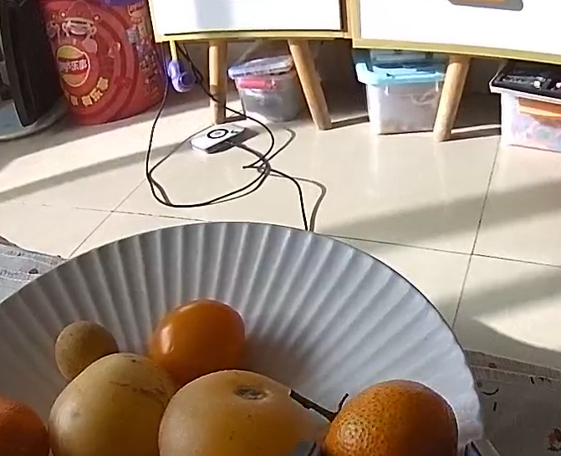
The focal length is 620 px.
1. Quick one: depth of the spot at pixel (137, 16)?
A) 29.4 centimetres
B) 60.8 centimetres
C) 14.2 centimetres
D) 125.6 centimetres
D
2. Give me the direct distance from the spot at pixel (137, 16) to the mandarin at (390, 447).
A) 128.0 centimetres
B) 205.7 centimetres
A
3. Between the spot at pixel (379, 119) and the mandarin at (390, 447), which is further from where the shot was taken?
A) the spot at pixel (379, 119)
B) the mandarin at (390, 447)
A
